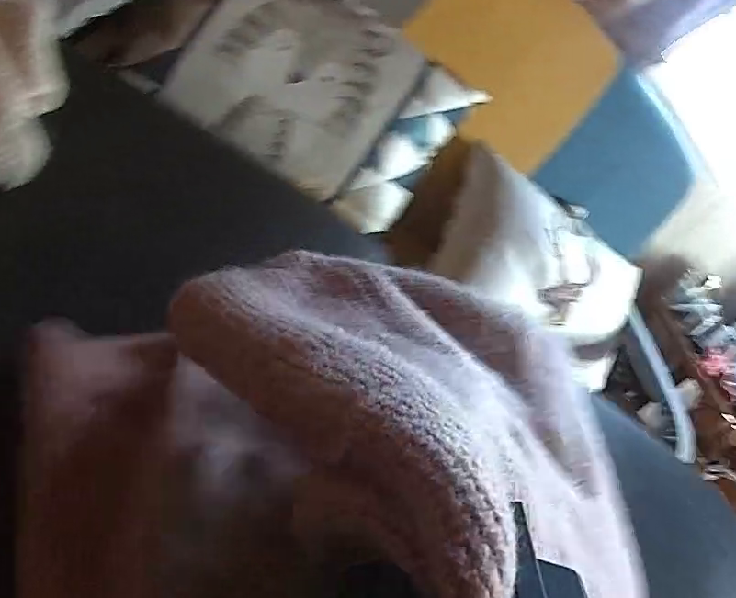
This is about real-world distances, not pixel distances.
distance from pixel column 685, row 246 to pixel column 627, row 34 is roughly 78.7 cm
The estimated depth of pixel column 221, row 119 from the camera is 77.3 cm.
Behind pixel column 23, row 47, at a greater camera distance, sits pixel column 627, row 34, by 74.8 cm.
